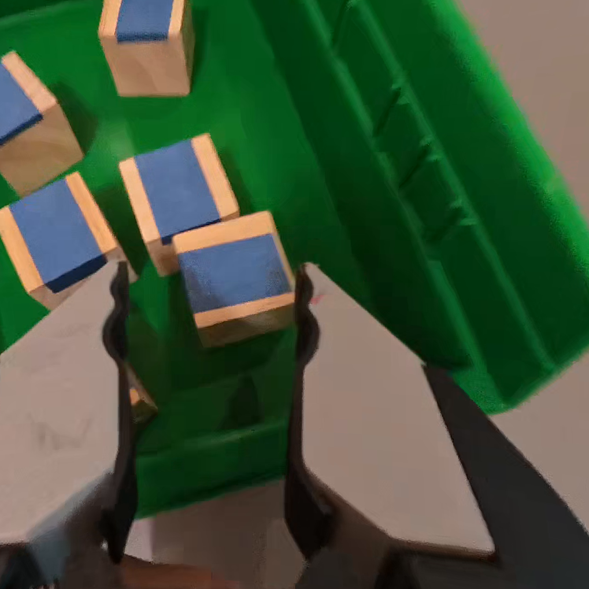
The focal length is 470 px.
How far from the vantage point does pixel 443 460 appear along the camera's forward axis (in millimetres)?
78

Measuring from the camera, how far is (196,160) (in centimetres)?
18.7

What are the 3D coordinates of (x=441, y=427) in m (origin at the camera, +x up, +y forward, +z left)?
(-0.023, 0.084, -0.024)

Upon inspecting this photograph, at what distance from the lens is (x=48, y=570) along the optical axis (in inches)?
2.33

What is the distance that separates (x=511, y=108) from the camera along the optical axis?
13.1cm

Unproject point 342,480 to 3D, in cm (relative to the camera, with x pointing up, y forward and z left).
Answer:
(-2.8, 7.2, -0.6)

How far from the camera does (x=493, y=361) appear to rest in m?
0.154

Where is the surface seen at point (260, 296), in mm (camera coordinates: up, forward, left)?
(-1, 172, 14)

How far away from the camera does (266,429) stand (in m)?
0.147

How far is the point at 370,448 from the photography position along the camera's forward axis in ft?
0.255

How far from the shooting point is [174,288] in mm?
208

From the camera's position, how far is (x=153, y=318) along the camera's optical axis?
202mm
